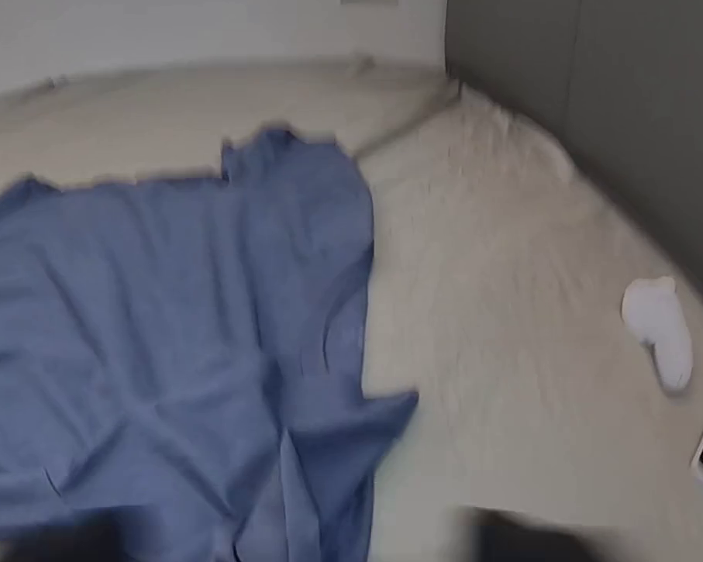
Determine whether the surface at (535,129) is positioned farther from the camera than the surface at (553,346).
a: Yes b: No

a

Estimate how far from the lens the surface at (67,113) is.
a: 51 centimetres b: 86 centimetres

b

230 centimetres: is the surface at (311,11) farther than that from the camera?
a: Yes b: No

b

What's the camera's distance to the surface at (589,123)?
a: 42 centimetres b: 63 centimetres

b

How far is the surface at (279,251) from where the picture was taken?
a: 42 centimetres b: 61 centimetres

a

